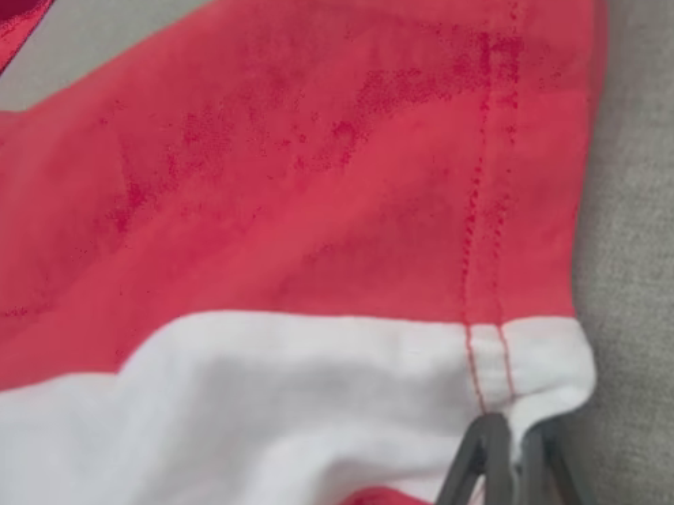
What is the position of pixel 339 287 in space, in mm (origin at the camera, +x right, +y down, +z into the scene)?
(0, 6, 111)

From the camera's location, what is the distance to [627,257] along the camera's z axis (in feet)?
0.34

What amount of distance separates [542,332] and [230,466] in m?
0.05

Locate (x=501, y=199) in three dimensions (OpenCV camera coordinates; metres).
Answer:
(0.026, -0.009, 0.107)

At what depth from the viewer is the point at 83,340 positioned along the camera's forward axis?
0.14 m

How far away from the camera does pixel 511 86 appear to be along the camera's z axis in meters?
0.11

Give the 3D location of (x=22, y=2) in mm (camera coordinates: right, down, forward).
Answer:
(-157, -127, 399)

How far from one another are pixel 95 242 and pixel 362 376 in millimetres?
68

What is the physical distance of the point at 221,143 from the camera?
0.14 meters

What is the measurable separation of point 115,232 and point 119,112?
23 millimetres

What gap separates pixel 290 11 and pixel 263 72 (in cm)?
1.2

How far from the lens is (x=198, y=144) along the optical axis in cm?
13.7

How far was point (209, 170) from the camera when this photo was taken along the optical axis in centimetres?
13.6

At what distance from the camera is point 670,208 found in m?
0.10

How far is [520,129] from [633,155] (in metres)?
0.02

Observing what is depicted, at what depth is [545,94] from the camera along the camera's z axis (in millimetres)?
107

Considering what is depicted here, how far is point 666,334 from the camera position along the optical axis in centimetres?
9.4
